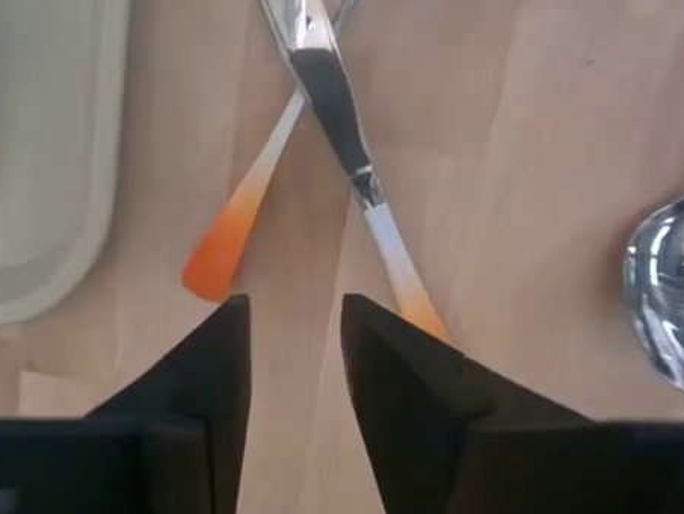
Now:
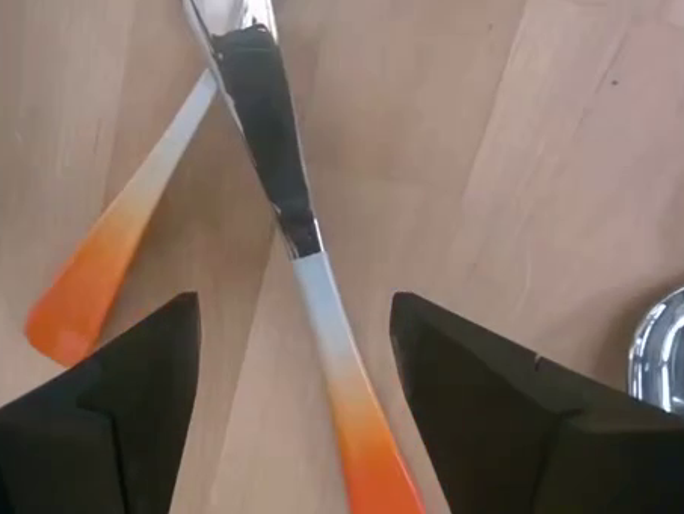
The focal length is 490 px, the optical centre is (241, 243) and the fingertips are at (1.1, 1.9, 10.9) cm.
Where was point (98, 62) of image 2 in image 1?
[223, 92]
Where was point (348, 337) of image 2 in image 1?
[408, 264]
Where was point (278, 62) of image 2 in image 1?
[338, 67]
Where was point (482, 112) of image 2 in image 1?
[492, 94]
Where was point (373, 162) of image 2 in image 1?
[416, 136]
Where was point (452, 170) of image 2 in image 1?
[473, 136]
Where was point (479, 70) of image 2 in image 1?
[487, 65]
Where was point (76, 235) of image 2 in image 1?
[214, 212]
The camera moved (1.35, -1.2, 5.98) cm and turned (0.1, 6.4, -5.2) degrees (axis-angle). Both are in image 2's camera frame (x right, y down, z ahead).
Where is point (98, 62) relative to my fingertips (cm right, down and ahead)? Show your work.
In image 1: (223, 92)
Lens distortion: small
Without the rotation = (223, 92) rotated by (-0.1, -6.4, 5.2) degrees = (182, 88)
Disparity in x = 182 - 98 = 84 px
Pixels from centre = 182 - 241 = -59 px
Depth = (focal length * move right - pixels from centre * move ahead) / disparity = (490 * 1.35 - (-59) * 5.98) / 84 = (661.5 - (-352.82)) / 84 = 1014.32 / 84 = 12.1 cm
Right of the camera = (x - centre x) * depth / focal length = (98 - 241) * 12.1 / 490 = -3.5 cm
Down from the camera = (y - centre y) * depth / focal length = (62 - 243) * 12.1 / 490 = -4.5 cm
From the fingertips = (right, down, depth) - fingertips = (-3.5, -4.5, 12.1) - (1.1, 1.9, 10.9) = (-4.6, -6.4, 1.2) cm
Would closing now pinch that exact spot? no
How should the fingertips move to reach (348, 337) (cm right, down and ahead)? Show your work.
In image 1: (408, 264)
Lens distortion: small
Without the rotation = (408, 264) rotated by (-0.1, -6.4, 5.2) degrees = (346, 276)
Disparity in y = 276 - 337 = -61 px
Pixels from centre = 276 - 243 = 33 px
Depth = (focal length * move down - pixels from centre * move ahead) / disparity = (490 * (-1.2) - 33 * 5.98) / (-61) = (-588 - 197.34) / (-61) = -785.34 / (-61) = 12.9 cm
Right of the camera = (x - centre x) * depth / focal length = (348 - 241) * 12.9 / 490 = 2.8 cm
Down from the camera = (y - centre y) * depth / focal length = (337 - 243) * 12.9 / 490 = 2.5 cm
From the fingertips = (right, down, depth) - fingertips = (2.8, 2.5, 12.9) - (1.1, 1.9, 10.9) = (1.7, 0.6, 2.0) cm
Would closing now pinch that exact spot? no
